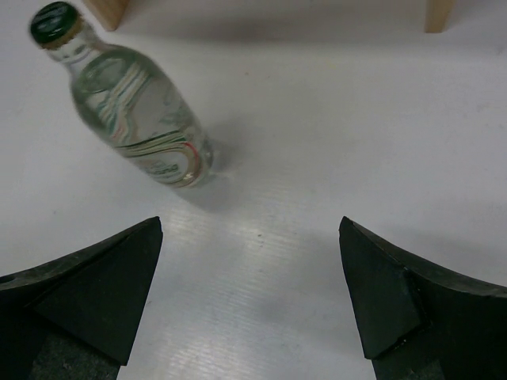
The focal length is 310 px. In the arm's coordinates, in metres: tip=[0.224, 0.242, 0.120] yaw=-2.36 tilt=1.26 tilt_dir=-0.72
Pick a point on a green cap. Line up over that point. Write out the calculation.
Green cap: at (55, 24)
Spot straight below the gripper: (287, 262)
Error right in the image ≈ -0.085 m
Error up in the image ≈ 0.094 m
Image right, in the arm's axes = (cos(yaw), sin(yaw)) = (cos(-2.36), sin(-2.36)) = (-0.710, -0.704)
Image up, in the arm's axes = (-sin(yaw), cos(yaw)) = (0.704, -0.710)
Move = error right · image right + error up · image up = -0.085 · (-0.710, -0.704) + 0.094 · (0.704, -0.710) = (0.127, -0.007) m
Target = tip + move = (0.224, 0.242) + (0.127, -0.007) = (0.351, 0.235) m
Distance to move = √(0.127² + (-0.007)²) = 0.127 m
Lined up to begin with (within 0.02 m)? 0.127 ≥ 0.02, so no
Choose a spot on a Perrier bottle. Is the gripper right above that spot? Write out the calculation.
Perrier bottle: at (125, 98)
Spot straight below the gripper: (287, 262)
Error right in the image ≈ -0.075 m
Error up in the image ≈ 0.082 m
Image right, in the arm's axes = (cos(yaw), sin(yaw)) = (cos(-2.36), sin(-2.36)) = (-0.710, -0.704)
Image up, in the arm's axes = (-sin(yaw), cos(yaw)) = (0.704, -0.710)
Move = error right · image right + error up · image up = -0.075 · (-0.710, -0.704) + 0.082 · (0.704, -0.710) = (0.111, -0.005) m
Target = tip + move = (0.224, 0.242) + (0.111, -0.005) = (0.335, 0.237) m
Distance to move = √(0.111² + (-0.005)²) = 0.111 m
Lined up (within 0.02 m)? 0.111 ≥ 0.02, so no
